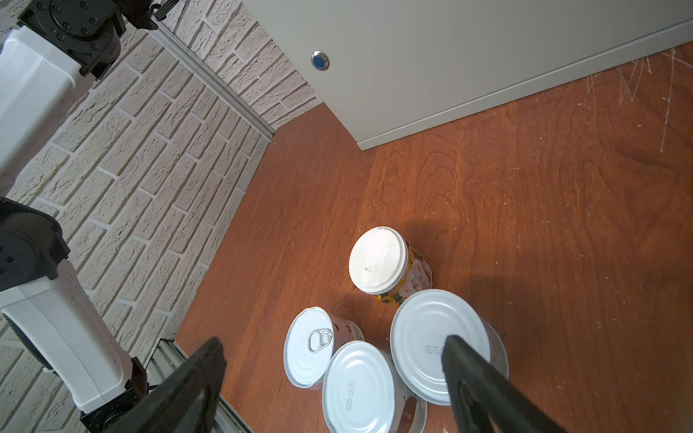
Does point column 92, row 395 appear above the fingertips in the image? nope
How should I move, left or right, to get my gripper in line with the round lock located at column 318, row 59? left
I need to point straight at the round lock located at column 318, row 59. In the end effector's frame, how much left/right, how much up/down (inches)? 0.5 inches to the left / 4.4 inches up
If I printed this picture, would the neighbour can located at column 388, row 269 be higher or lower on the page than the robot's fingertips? higher
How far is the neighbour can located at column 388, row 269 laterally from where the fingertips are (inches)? 2.2 inches to the right
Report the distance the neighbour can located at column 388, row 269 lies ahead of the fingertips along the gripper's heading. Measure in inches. roughly 4.7 inches
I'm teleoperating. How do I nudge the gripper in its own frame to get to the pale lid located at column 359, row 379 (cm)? 2.6 centimetres to the right / 13.0 centimetres down / 6.5 centimetres forward
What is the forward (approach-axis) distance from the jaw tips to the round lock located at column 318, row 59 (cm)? roughly 32.7 centimetres
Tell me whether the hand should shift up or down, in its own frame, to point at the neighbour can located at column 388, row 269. down
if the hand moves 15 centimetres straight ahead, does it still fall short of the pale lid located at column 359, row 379 nope
